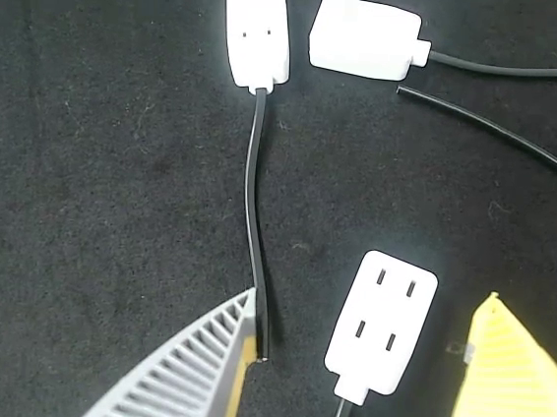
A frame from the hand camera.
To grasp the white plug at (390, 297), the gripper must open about 1.1 in.
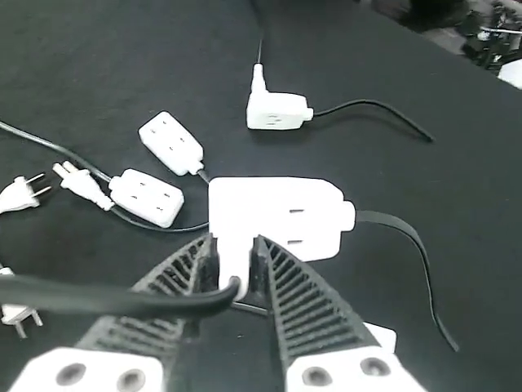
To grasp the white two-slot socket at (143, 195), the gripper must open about 1.2 in.
